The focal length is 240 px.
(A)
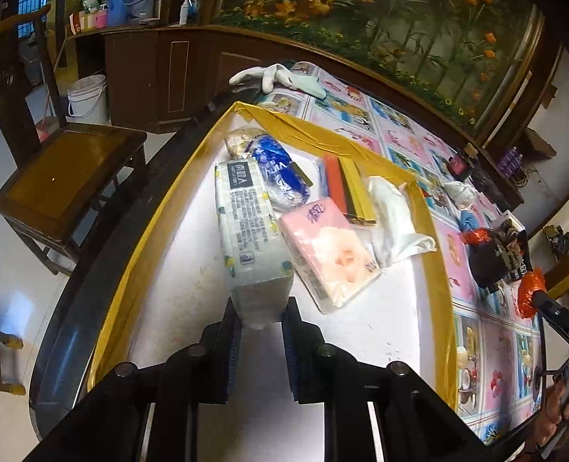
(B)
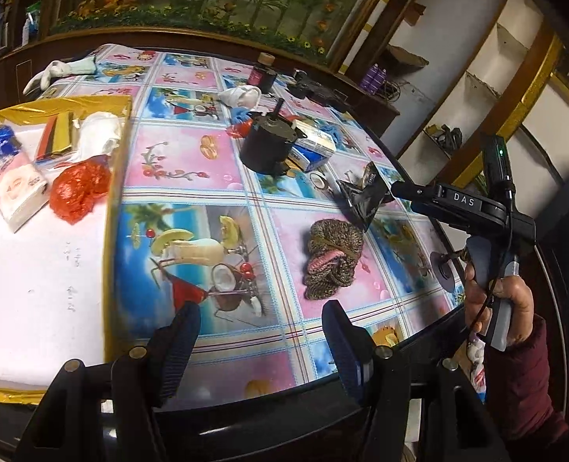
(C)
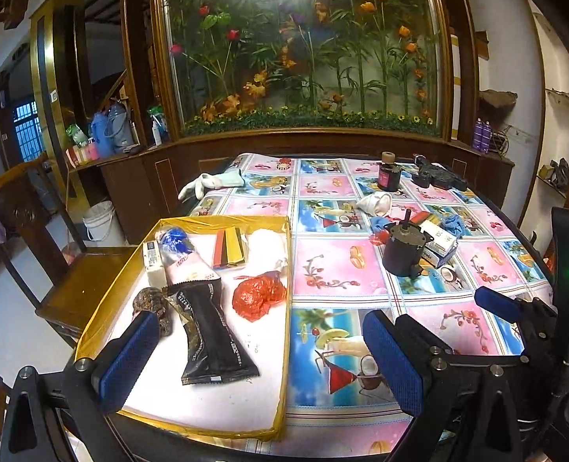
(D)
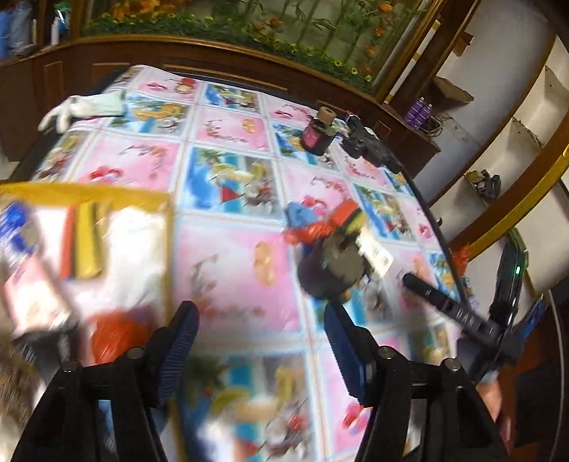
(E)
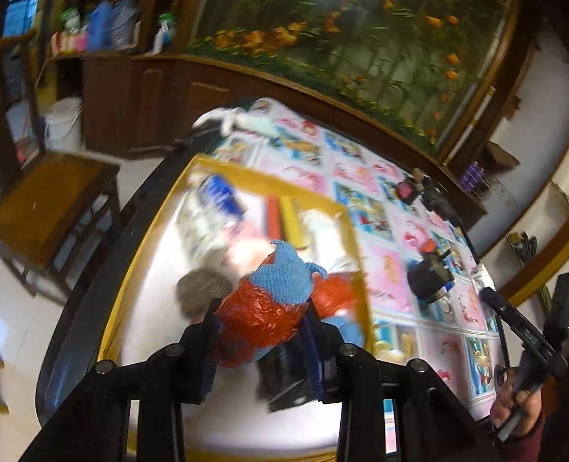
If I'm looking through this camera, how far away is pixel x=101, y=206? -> 68.2cm.
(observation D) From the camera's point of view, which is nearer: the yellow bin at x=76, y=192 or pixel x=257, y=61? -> The yellow bin at x=76, y=192.
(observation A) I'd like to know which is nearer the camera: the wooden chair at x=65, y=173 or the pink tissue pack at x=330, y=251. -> The pink tissue pack.
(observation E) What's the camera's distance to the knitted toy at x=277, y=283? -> 11.3cm.
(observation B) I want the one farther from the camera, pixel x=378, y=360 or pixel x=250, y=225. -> Pixel x=250, y=225.
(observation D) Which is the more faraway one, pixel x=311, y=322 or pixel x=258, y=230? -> Pixel x=258, y=230.
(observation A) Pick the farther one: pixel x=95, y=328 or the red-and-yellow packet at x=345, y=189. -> The red-and-yellow packet at x=345, y=189.
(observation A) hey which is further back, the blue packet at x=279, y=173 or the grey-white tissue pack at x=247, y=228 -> The blue packet.
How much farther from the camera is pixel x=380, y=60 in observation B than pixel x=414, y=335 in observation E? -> 98.8cm.
